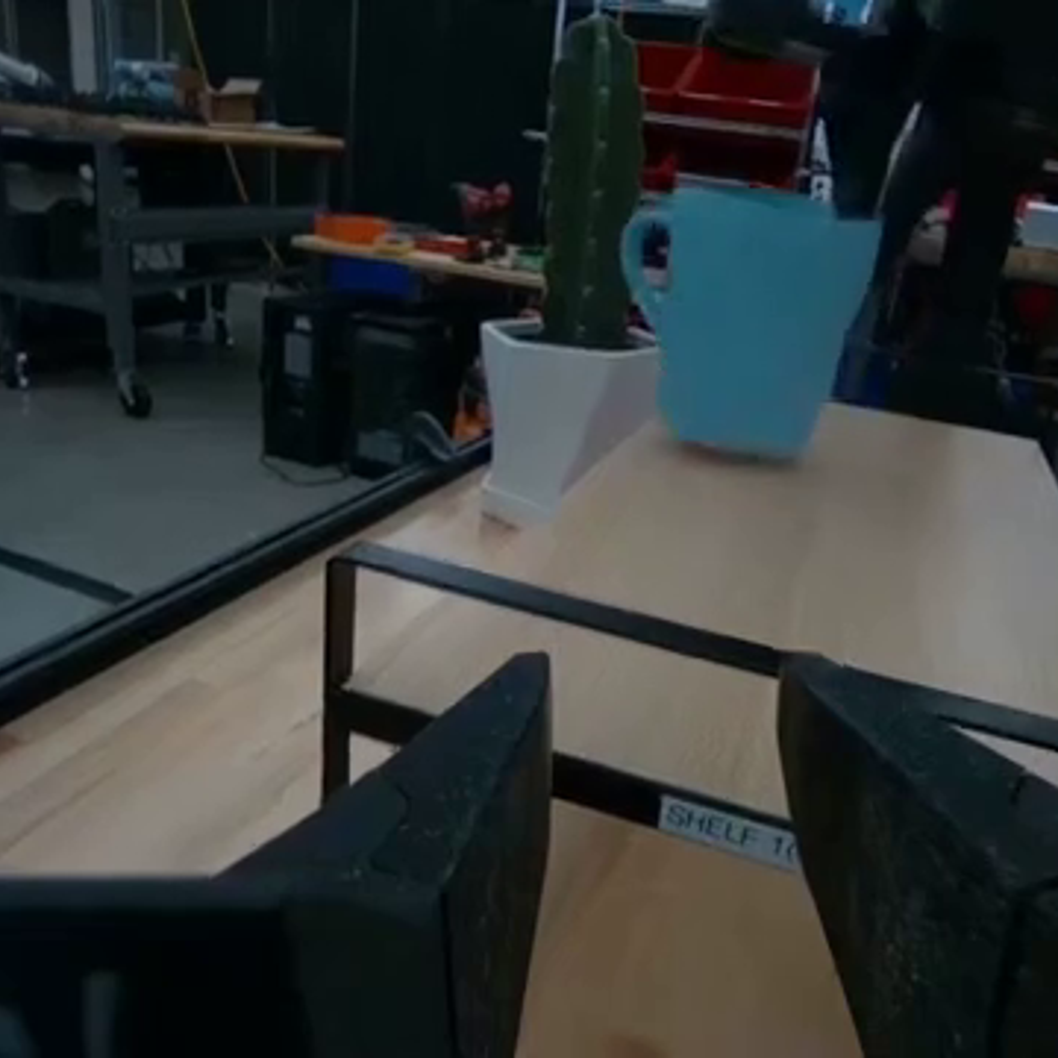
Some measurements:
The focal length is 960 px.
- the blue mug width, estimated: 9.2 cm
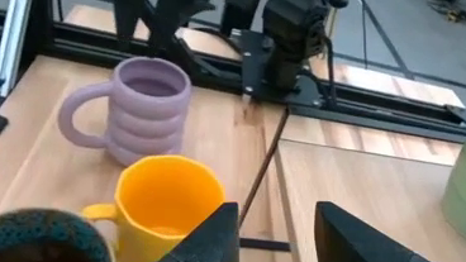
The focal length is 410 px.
- the lavender mug near (x=160, y=119) width, estimated: 11.7 cm
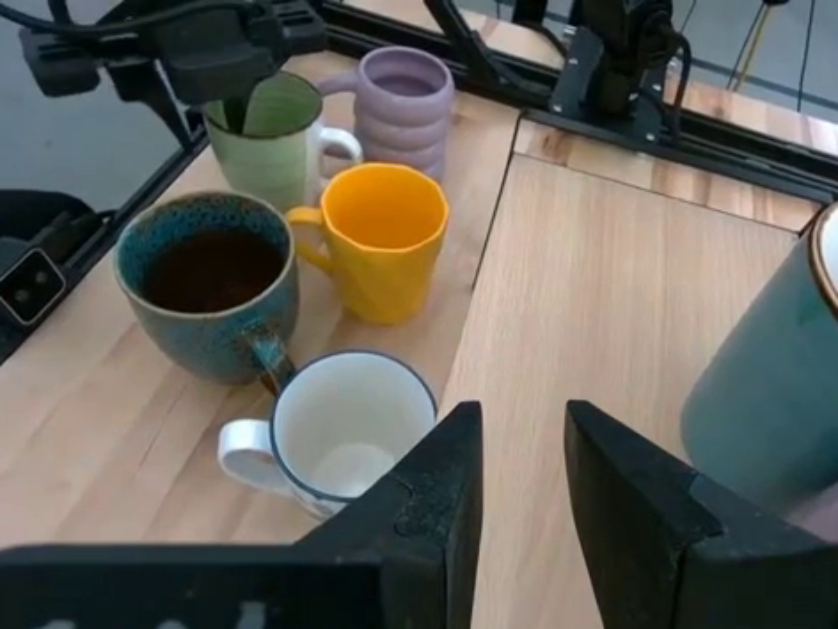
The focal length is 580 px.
- the orange mug near (x=379, y=215) width, estimated: 10.3 cm
